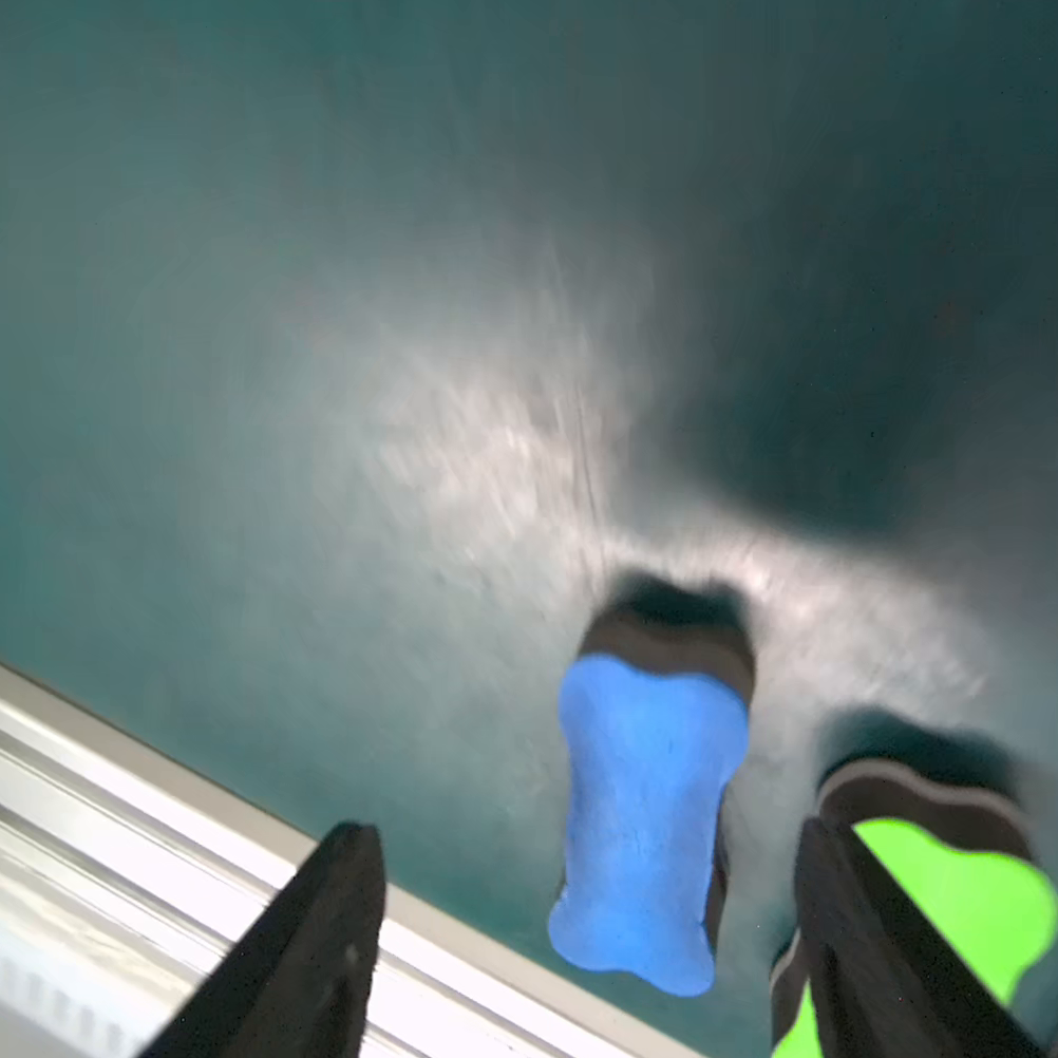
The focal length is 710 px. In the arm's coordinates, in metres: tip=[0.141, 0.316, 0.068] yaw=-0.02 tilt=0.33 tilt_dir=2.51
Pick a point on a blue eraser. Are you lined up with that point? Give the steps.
Blue eraser: pixel (650, 732)
Spot straight below the gripper: (648, 706)
Offset right in the picture ≈ 0.001 m
Offset up in the picture ≈ -0.005 m
Picture right, in the arm's axes = (cos(yaw), sin(yaw)) = (cos(-0.02), sin(-0.02)) = (1.000, -0.020)
Picture up, in the arm's axes = (-sin(yaw), cos(yaw)) = (0.020, 1.000)
Move = offset right × picture right + offset up × picture up = 0.001 × (1.000, -0.020) + (-0.005) × (0.020, 1.000) = (0.001, -0.005) m
New position = tip + move = (0.141, 0.316) + (0.001, -0.005) = (0.142, 0.311) m
Length of the move = √(0.001² + (-0.005)²) = 0.005 m
Lined up (within 0.02 m)? 0.005 < 0.02, so yes
